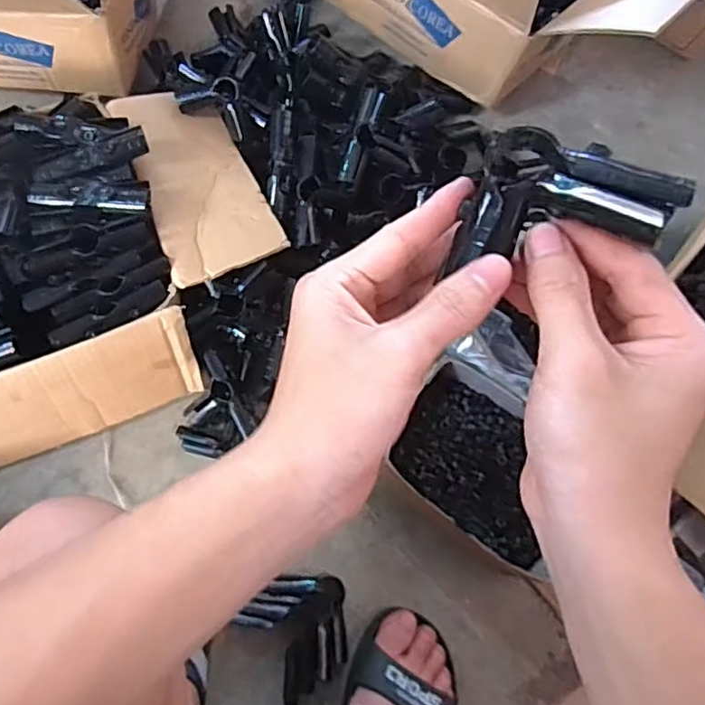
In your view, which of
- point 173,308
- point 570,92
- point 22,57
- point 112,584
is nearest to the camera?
point 112,584

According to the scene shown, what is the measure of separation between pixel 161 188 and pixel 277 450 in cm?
52.6

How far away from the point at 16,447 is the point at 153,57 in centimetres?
56.0

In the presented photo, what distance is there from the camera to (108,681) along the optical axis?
0.254 meters

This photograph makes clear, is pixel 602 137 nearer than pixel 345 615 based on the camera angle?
No

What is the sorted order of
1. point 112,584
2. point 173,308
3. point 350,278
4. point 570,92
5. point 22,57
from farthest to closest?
point 570,92 > point 22,57 > point 173,308 > point 350,278 > point 112,584

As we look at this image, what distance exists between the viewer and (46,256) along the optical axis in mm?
625

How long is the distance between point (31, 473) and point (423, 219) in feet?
2.017

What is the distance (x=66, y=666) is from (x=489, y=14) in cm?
79.9

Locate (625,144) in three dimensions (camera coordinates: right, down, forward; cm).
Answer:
(40.0, -31.9, 99.1)

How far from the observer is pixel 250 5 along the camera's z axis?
0.924 m

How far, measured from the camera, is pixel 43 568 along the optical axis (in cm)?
26.3

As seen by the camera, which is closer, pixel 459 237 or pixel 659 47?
pixel 459 237

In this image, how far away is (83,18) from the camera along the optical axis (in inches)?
27.91

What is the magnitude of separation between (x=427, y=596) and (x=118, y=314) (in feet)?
1.503

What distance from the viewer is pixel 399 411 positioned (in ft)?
0.851

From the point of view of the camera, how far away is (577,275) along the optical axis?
0.937 feet

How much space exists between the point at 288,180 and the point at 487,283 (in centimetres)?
51.3

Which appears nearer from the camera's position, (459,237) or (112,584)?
(112,584)

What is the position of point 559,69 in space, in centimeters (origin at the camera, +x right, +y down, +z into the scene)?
(31.8, -44.9, 100.2)

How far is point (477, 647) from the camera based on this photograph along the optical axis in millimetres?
743

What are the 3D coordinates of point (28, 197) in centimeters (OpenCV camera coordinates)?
(-34.8, -16.6, 61.5)

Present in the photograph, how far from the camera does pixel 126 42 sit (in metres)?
0.762
